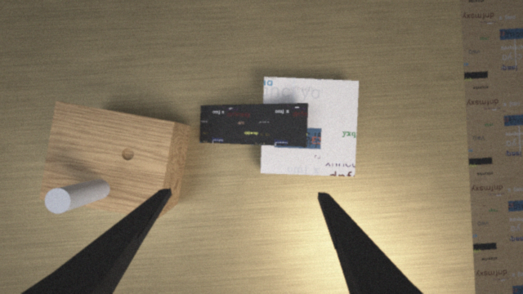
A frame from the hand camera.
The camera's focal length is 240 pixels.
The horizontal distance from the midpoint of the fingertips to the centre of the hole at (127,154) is 0.113 m.
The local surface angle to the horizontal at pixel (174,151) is 90°.
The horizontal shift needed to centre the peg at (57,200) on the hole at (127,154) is 0.041 m.
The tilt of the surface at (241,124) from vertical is 69°.
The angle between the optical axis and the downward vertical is 1°.
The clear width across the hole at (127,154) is 0.011 m.
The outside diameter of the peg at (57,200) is 0.018 m.
